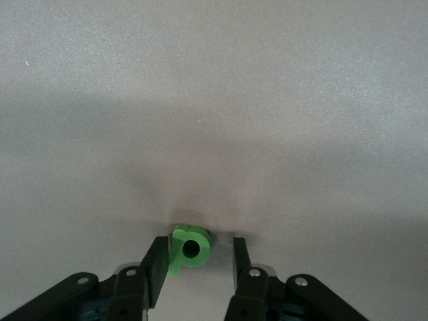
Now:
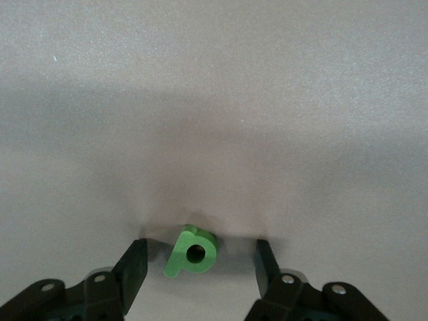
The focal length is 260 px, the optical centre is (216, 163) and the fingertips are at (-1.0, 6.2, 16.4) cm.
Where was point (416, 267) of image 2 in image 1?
[362, 255]
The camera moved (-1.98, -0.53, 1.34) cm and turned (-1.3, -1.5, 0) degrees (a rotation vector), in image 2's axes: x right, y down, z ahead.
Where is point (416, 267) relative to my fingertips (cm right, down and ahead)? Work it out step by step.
Same point in image 1: (362, 255)
Lens distortion: small
Without the rotation = (362, 255) rotated by (1.3, 1.5, 0) degrees = (370, 250)
Disparity in x = 370 − 416 = -46 px
Pixels from centre = 370 − 216 = 154 px
Depth = (focal length × move right − pixels from centre × move ahead) ÷ disparity = (260 × (-1.98) − 154 × 1.34) ÷ (-46) = (-514.8 − 206.36) ÷ (-46) = -721.16 ÷ (-46) = 15.7 cm
Right of the camera ≈ 12.3 cm
Down from the camera ≈ 6.4 cm
From the fingertips = (right, down, depth) − fingertips = (12.3, 6.4, 15.7) − (-1.0, 6.2, 16.4) = (13.3, 0.2, -0.7) cm
If I closed now, would that point be between the fingertips? no
